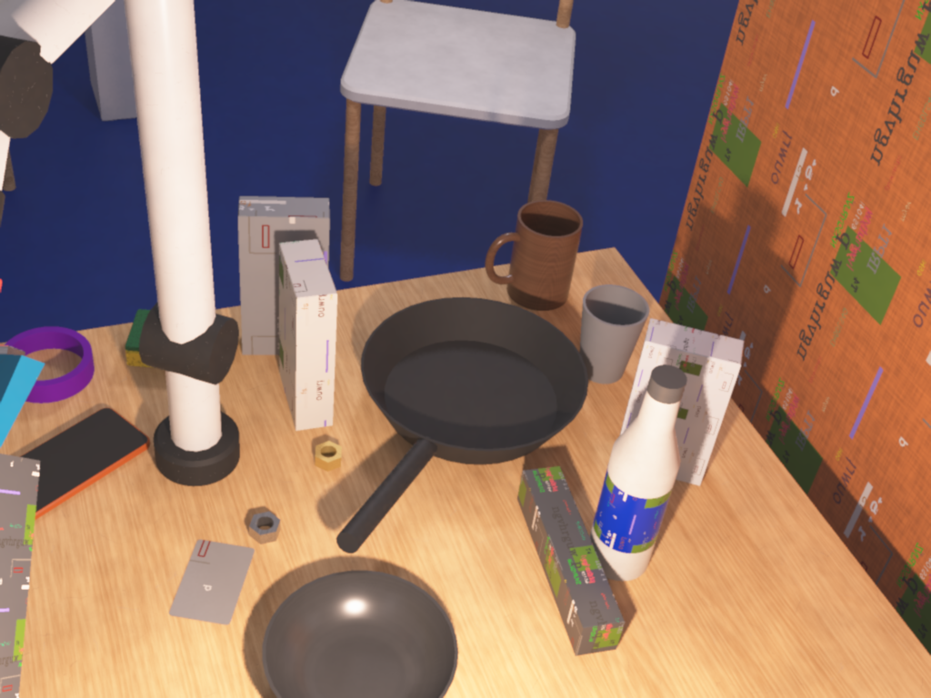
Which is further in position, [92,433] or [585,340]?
[585,340]

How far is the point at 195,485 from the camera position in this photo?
3.680 feet

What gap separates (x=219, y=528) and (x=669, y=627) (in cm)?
42.3

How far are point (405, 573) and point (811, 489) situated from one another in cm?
54.1

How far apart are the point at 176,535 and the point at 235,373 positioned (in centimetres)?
22.6

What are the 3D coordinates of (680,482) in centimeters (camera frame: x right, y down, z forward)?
(22.0, 13.6, 119.6)

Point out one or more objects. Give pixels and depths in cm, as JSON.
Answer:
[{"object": "box", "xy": [569, 562], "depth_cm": 104.9}, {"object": "pan", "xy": [465, 390], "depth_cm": 126.2}]

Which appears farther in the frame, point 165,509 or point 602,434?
point 602,434

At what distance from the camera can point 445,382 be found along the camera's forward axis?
4.163ft

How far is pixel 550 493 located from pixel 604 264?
443 mm

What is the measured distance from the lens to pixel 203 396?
42.25 inches

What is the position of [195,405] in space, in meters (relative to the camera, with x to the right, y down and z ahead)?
(-0.248, 0.052, 1.077)

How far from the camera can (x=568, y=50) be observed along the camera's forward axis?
94.85 inches

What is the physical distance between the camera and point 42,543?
1058 mm

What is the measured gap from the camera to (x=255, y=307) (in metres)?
1.23

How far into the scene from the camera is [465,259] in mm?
2603

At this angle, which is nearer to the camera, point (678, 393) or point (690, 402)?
point (678, 393)

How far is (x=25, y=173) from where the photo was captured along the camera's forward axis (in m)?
2.69
